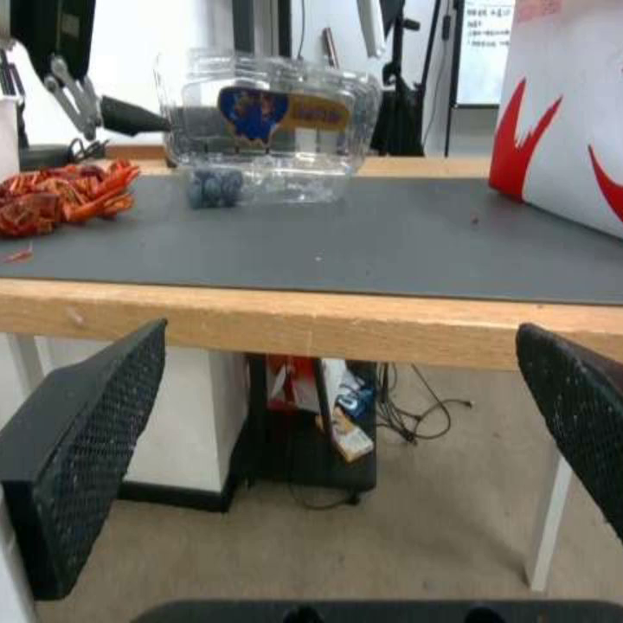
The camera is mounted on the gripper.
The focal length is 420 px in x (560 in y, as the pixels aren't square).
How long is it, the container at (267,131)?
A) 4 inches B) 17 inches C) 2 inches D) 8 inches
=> D)
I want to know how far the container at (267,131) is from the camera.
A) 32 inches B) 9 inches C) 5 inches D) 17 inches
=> D)
